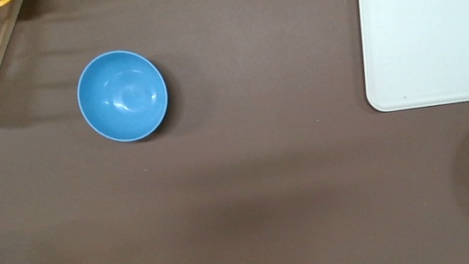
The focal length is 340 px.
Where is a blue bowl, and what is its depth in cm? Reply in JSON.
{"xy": [121, 92], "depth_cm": 53.5}
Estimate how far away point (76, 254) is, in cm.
59.3
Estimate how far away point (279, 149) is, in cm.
56.6
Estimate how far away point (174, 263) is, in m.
0.596
